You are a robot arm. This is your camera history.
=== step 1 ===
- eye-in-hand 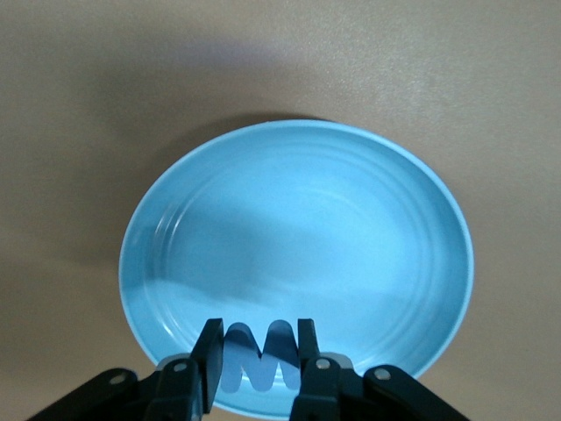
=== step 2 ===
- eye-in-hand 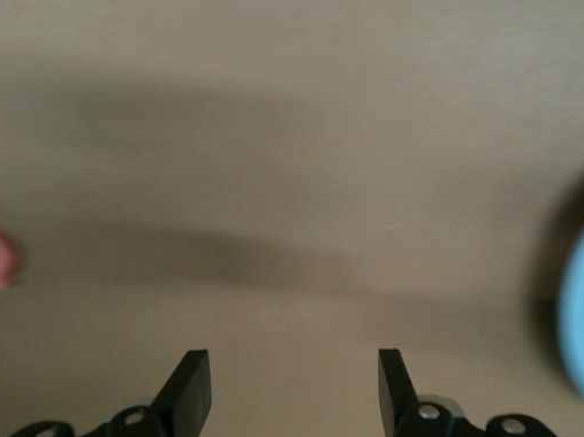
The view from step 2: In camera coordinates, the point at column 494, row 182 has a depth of 0.235 metres.
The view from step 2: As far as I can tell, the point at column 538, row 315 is 0.256 metres from the camera.
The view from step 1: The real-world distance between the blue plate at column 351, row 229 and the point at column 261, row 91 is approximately 0.089 metres.
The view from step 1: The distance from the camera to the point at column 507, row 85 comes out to 0.169 metres.
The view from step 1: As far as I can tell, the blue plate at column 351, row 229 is 0.192 metres from the camera.
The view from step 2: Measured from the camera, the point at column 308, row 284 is 0.261 metres away.
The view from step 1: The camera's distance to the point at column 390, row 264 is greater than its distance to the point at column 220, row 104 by 0.029 metres.
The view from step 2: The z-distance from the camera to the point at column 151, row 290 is 0.268 metres.
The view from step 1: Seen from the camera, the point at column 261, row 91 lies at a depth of 0.169 metres.
